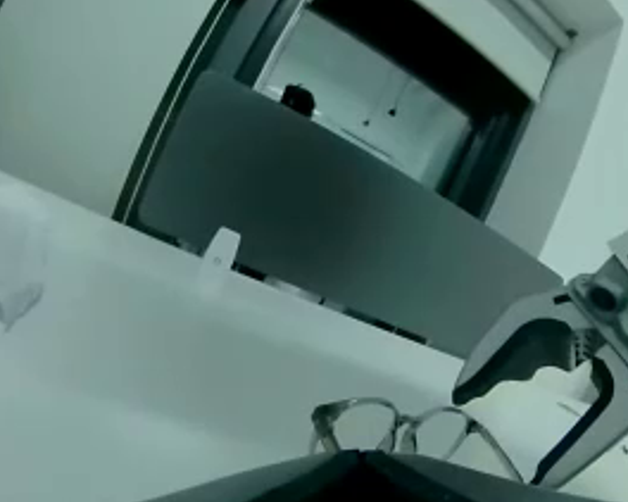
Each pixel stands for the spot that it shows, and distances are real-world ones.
Determine the distance from point column 498, row 215 to point column 541, row 281. A rough figure will do. 0.33 m
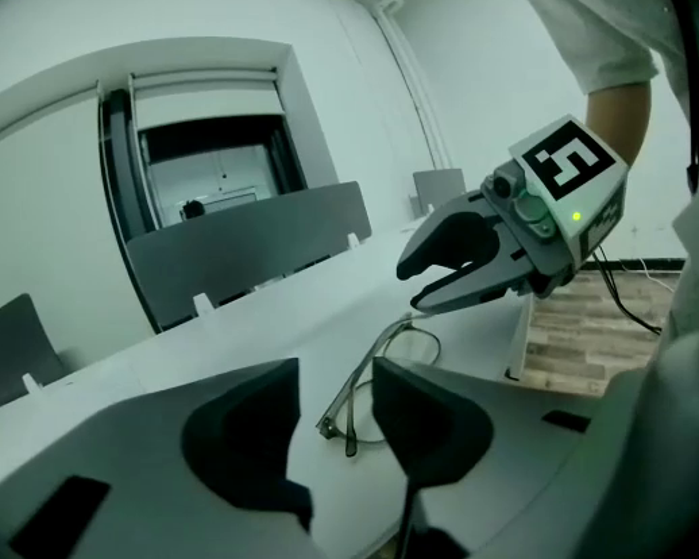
Determine the distance from point column 220, row 161 to point column 305, row 95. A rough figure will do. 0.61 m
